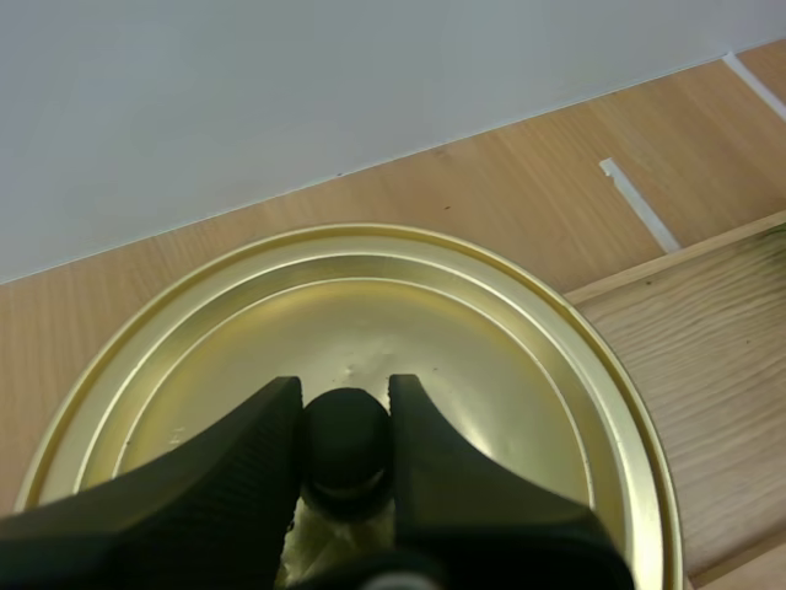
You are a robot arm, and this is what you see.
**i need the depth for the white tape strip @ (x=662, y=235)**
12.9 in.

